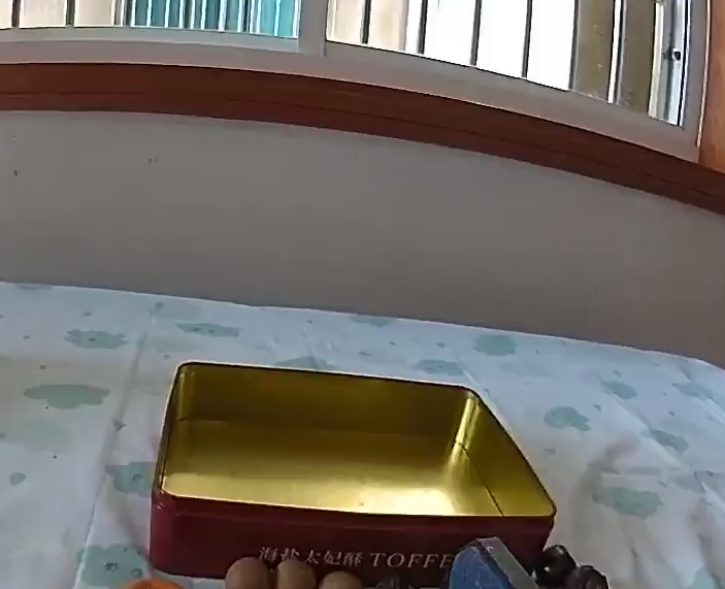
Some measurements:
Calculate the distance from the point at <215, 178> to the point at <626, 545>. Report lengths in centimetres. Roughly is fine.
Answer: 68
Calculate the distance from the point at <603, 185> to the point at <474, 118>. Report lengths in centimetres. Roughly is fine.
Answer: 25
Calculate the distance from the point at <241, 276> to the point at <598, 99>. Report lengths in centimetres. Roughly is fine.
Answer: 66
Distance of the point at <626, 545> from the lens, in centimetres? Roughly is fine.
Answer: 38
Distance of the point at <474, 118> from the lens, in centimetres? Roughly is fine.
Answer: 89
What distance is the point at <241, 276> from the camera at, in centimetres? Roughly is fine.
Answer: 88
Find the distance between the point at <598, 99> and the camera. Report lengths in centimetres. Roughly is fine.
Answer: 99
